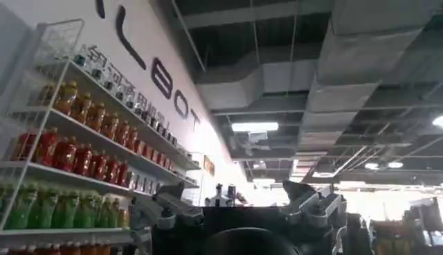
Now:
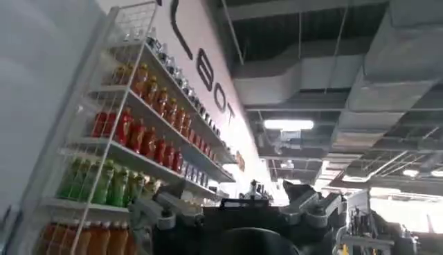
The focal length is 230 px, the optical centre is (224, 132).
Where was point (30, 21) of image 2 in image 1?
out of view
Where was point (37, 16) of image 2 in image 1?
out of view
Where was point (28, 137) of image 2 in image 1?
out of view
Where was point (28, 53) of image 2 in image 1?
out of view
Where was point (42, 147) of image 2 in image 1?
out of view
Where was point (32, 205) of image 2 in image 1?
out of view
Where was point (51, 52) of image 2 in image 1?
out of view
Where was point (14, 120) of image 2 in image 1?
out of view
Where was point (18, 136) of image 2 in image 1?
out of view
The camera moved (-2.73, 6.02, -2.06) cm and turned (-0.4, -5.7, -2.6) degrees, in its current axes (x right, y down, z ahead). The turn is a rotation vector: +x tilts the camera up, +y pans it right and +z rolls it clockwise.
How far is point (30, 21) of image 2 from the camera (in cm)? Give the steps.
Same point in image 1: out of view, so can't triangulate
Depth by eye: about 101.6 cm
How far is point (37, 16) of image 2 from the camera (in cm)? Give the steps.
Same point in image 1: out of view, so can't triangulate
Depth by eye: about 104.1 cm
